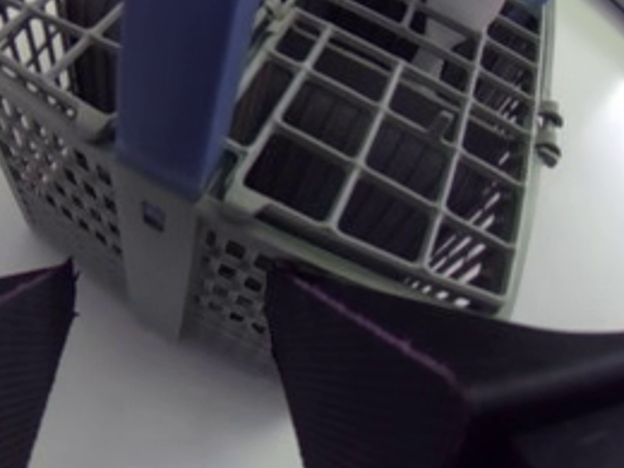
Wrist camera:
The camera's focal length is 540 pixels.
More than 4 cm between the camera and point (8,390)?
yes

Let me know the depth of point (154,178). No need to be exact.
The estimated depth of point (154,178) from the camera is 0.10 m.

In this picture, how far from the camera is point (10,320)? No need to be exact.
From where the picture was taken, point (10,320) is about 0.07 m away.

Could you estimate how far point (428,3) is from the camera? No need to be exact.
From the viewpoint of this photo, point (428,3) is 0.14 m away.

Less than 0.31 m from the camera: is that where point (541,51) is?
yes

